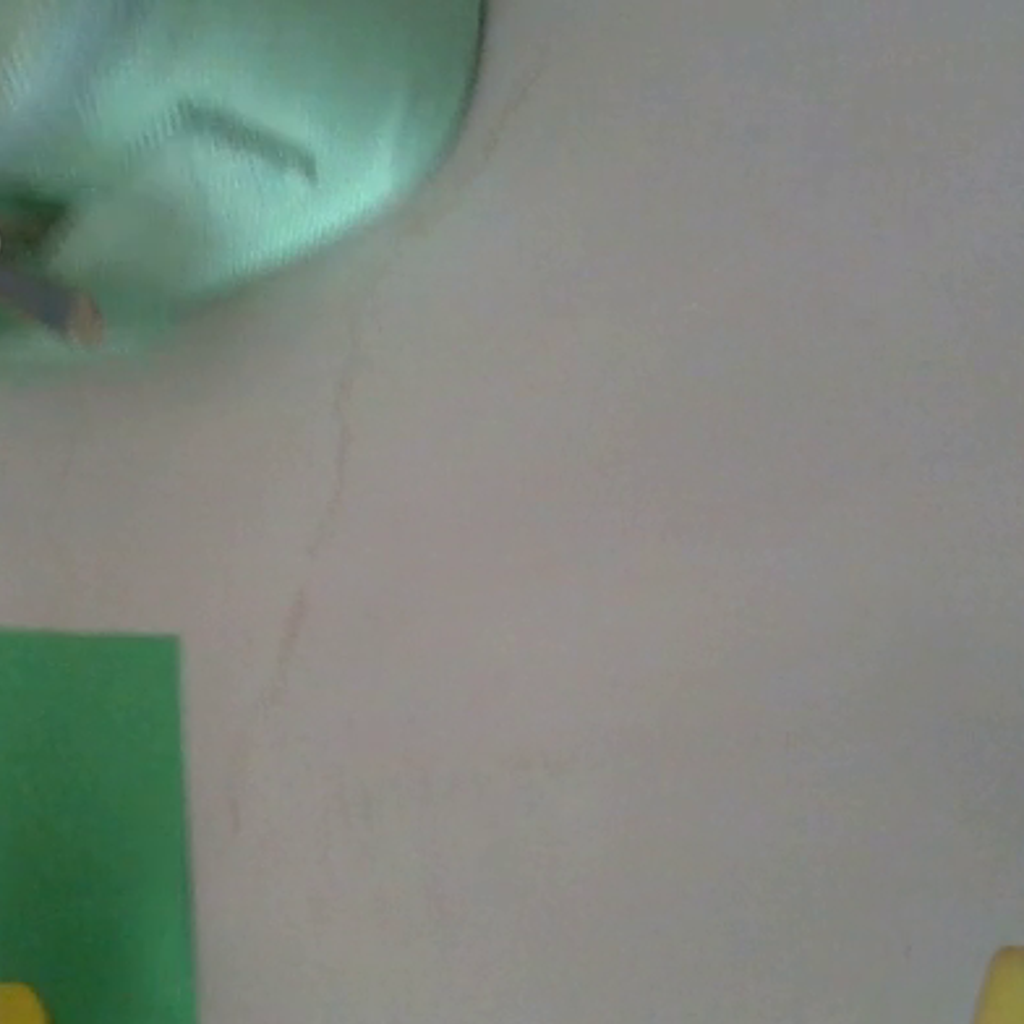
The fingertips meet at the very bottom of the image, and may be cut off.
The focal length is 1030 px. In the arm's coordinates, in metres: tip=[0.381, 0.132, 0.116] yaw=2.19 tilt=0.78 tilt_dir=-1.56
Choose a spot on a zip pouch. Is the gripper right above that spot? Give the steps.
Zip pouch: pixel (56, 158)
Where the gripper would land: (862, 803)
Error right in the picture ≈ -0.124 m
Error up in the picture ≈ 0.115 m
Picture right, in the arm's axes = (cos(yaw), sin(yaw)) = (cos(2.19), sin(2.19)) = (-0.580, 0.814)
Picture up, in the arm's axes = (-sin(yaw), cos(yaw)) = (-0.814, -0.580)
Move = error right * picture right + error up * picture up = -0.124 * (-0.580, 0.814) + 0.115 * (-0.814, -0.580) = (-0.022, -0.168) m
Goal = tip + move = (0.381, 0.132) + (-0.022, -0.168) = (0.359, -0.036) m
Distance to move = sqrt((-0.022)^2 + (-0.168)^2) = 0.169 m
Lined up (within 0.02 m)? 0.169 >= 0.02, so no
